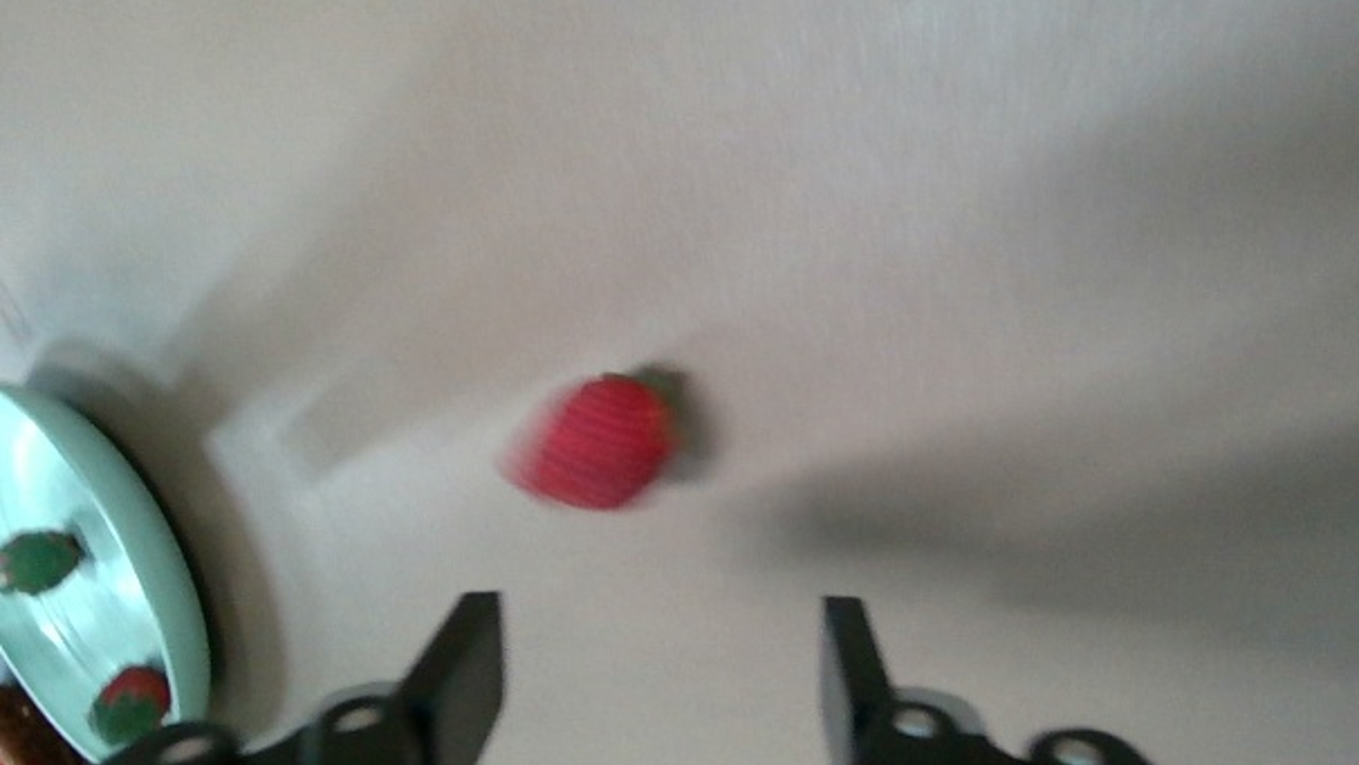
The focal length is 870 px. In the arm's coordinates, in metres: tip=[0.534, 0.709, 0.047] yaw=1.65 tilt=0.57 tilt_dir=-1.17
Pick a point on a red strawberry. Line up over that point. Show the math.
Red strawberry: pixel (611, 436)
Going straight down, the gripper lands at: (791, 517)
Gap right in the picture ≈ -0.036 m
Gap up in the picture ≈ 0.021 m
Picture right, in the arm's axes = (cos(yaw), sin(yaw)) = (cos(1.65), sin(1.65)) = (-0.079, 0.997)
Picture up, in the arm's axes = (-sin(yaw), cos(yaw)) = (-0.997, -0.079)
Move = gap right × picture right + gap up × picture up = -0.036 × (-0.079, 0.997) + 0.021 × (-0.997, -0.079) = (-0.018, -0.038) m
New position = tip + move = (0.534, 0.709) + (-0.018, -0.038) = (0.516, 0.671) m
Length of the move = √((-0.018)² + (-0.038)²) = 0.042 m
Lined up already (within 0.02 m)? 0.042 ≥ 0.02, so no
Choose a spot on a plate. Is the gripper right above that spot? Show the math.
Plate: pixel (122, 611)
Going straight down, the gripper lands at: (791, 517)
Gap right in the picture ≈ -0.333 m
Gap up in the picture ≈ -0.135 m
Picture right, in the arm's axes = (cos(yaw), sin(yaw)) = (cos(1.65), sin(1.65)) = (-0.079, 0.997)
Picture up, in the arm's axes = (-sin(yaw), cos(yaw)) = (-0.997, -0.079)
Move = gap right × picture right + gap up × picture up = -0.333 × (-0.079, 0.997) + (-0.135) × (-0.997, -0.079) = (0.161, -0.321) m
New position = tip + move = (0.534, 0.709) + (0.161, -0.321) = (0.695, 0.388) m
Length of the move = √(0.161² + (-0.321)²) = 0.359 m
Lined up (within 0.02 m)? 0.359 ≥ 0.02, so no
